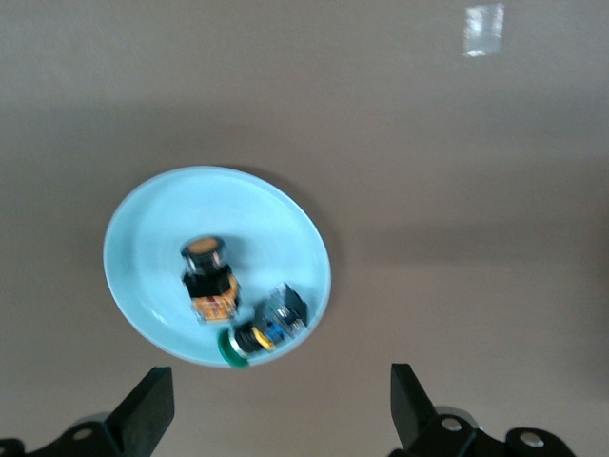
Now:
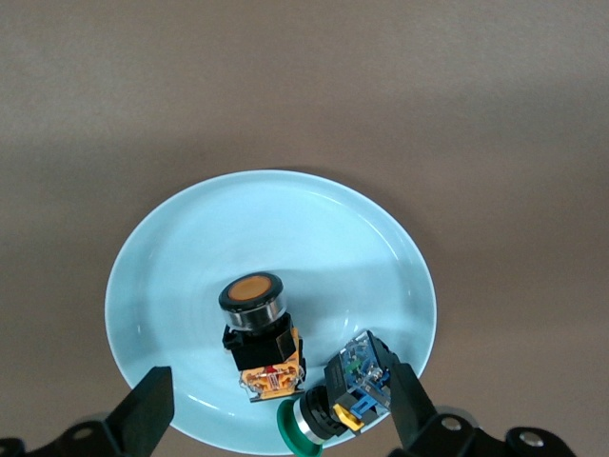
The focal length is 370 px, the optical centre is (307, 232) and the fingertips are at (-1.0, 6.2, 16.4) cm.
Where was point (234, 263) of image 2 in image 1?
[194, 225]
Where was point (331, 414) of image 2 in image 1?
[252, 336]
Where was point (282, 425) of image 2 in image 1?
[220, 344]
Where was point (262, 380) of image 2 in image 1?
[206, 308]
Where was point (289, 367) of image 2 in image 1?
[226, 301]
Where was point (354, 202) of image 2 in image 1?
[277, 196]
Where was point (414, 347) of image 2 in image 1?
[317, 299]
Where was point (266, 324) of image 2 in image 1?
[212, 271]
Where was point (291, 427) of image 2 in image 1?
[227, 346]
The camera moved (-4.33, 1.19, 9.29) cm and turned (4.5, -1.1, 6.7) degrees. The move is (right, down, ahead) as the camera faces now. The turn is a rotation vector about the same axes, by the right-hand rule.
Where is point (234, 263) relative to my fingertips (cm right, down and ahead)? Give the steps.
In image 1: (194, 225)
Lens distortion: small
Corrected for the turn = (194, 225) rotated by (-4.5, 1.1, -6.7) degrees = (203, 267)
Shift in x = 203 - 234 = -31 px
Pixels from centre = 203 - 307 = -104 px
Depth = (focal length * move right - pixels from centre * move ahead) / shift = (370 * (-4.33) - (-104) * 9.29) / (-31) = (-1602.1 - (-966.16)) / (-31) = -635.94 / (-31) = 20.5 cm
Right of the camera = (x - centre x) * depth / focal length = (234 - 307) * 20.5 / 370 = -4.0 cm
Down from the camera = (y - centre y) * depth / focal length = (263 - 232) * 20.5 / 370 = 1.7 cm
From the fingertips = (right, down, depth) - fingertips = (-4.0, 1.7, 20.5) - (-1.0, 6.2, 16.4) = (-3.0, -4.5, 4.1) cm
Would closing now pinch that exact spot? no
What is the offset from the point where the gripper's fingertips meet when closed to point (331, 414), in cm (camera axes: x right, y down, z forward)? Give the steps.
In image 1: (252, 336)
Lens distortion: small
Corrected for the turn = (252, 336) rotated by (-4.5, 1.1, -6.7) degrees = (272, 373)
Shift in x = 272 - 331 = -59 px
Pixels from centre = 272 - 307 = -35 px
Depth = (focal length * move right - pixels from centre * move ahead) / shift = (370 * (-4.33) - (-35) * 9.29) / (-59) = (-1602.1 - (-325.15)) / (-59) = -1276.95 / (-59) = 21.6 cm
Right of the camera = (x - centre x) * depth / focal length = (331 - 307) * 21.6 / 370 = 1.4 cm
Down from the camera = (y - centre y) * depth / focal length = (414 - 232) * 21.6 / 370 = 10.6 cm
From the fingertips = (right, down, depth) - fingertips = (1.4, 10.6, 21.6) - (-1.0, 6.2, 16.4) = (2.4, 4.4, 5.2) cm
Would closing now pinch that exact spot? no
